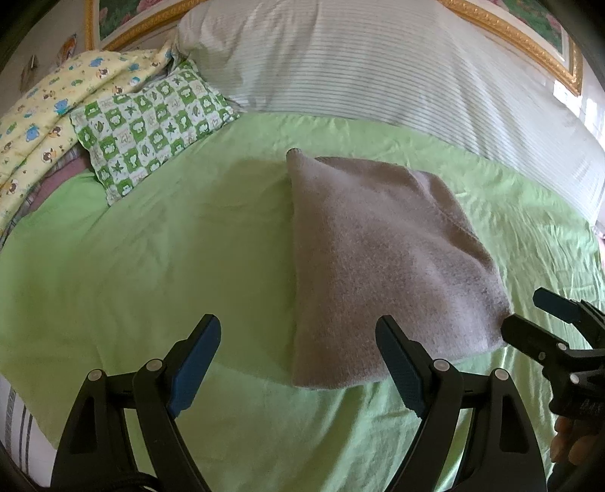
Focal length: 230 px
| the surface at column 353, row 129 / the surface at column 197, row 219 distance | 336 mm. |
| depth at the surface at column 269, row 315 | 216 mm. |
| nearest pick (the surface at column 306, row 235, the surface at column 197, row 219) | The surface at column 306, row 235. |
| the surface at column 302, row 149 depth estimate | 385 mm. |
| camera-to-surface at column 285, row 60 distance | 353 mm. |
